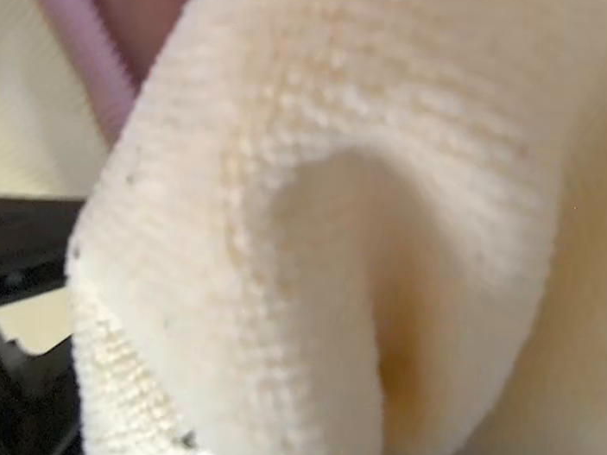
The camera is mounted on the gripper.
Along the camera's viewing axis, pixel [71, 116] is 0.170 m out.
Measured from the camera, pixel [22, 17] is 0.160 m away.
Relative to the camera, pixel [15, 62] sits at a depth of 0.173 m.
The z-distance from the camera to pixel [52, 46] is 0.158 m.
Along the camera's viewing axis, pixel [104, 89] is 0.153 m out.
